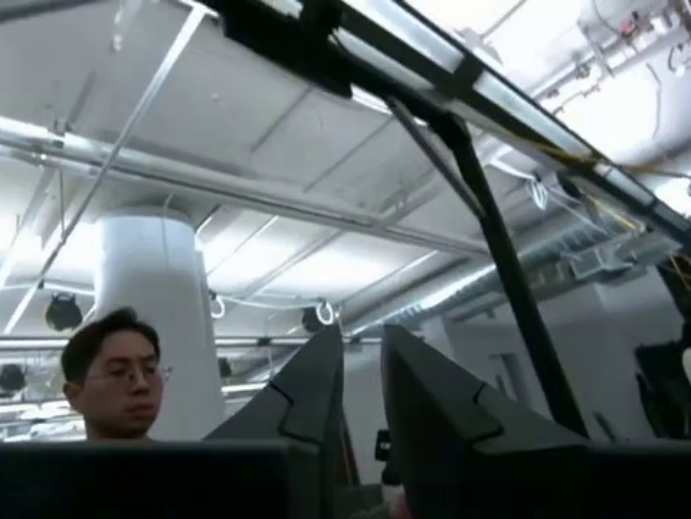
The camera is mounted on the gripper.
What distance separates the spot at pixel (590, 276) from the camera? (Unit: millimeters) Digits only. 5056
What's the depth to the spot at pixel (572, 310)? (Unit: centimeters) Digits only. 519.9
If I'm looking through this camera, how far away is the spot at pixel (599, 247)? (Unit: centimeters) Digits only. 497.9
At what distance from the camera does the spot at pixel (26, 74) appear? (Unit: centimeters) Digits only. 207.7
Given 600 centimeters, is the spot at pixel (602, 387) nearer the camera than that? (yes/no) Yes
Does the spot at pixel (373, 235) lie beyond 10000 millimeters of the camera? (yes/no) No
